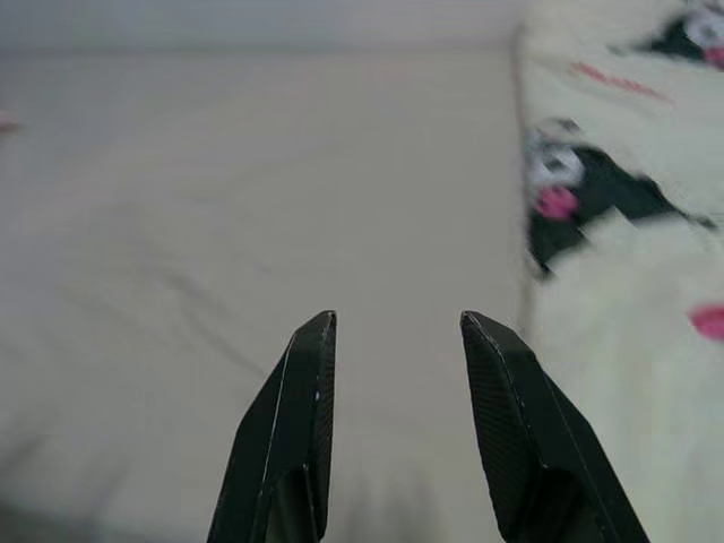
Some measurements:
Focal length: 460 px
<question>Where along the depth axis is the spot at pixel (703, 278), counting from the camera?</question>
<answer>roughly 41.3cm</answer>
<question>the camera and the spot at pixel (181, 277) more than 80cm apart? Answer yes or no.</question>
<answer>no</answer>
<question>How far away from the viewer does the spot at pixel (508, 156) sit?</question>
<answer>roughly 63.5cm</answer>
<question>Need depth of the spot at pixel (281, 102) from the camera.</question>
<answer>roughly 81.8cm</answer>
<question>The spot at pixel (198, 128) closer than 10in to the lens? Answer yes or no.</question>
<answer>no</answer>
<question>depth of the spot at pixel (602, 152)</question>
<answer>roughly 53.5cm</answer>
